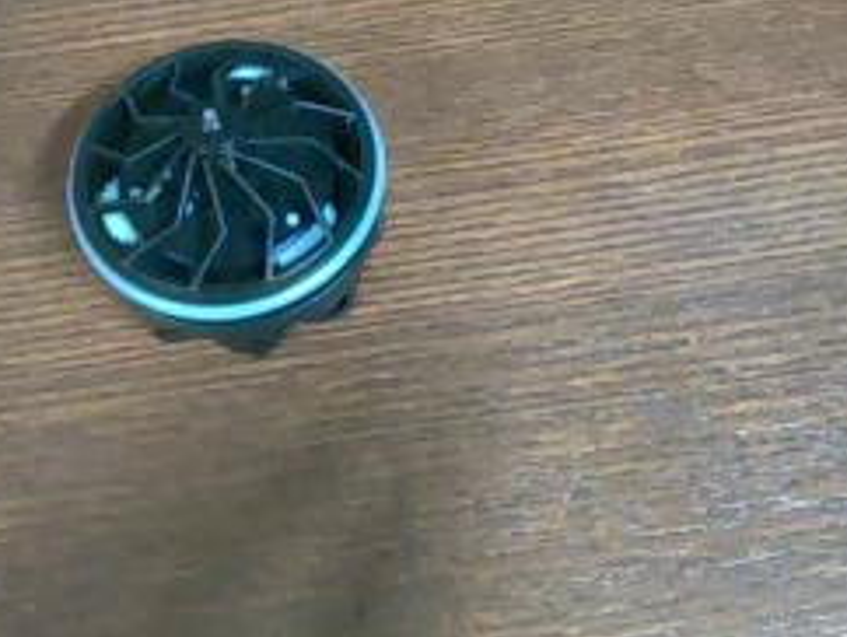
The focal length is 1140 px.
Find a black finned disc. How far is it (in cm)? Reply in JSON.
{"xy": [225, 197], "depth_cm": 18.4}
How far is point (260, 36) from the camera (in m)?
0.229
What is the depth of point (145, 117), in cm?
19.3
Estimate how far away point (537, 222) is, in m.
0.207
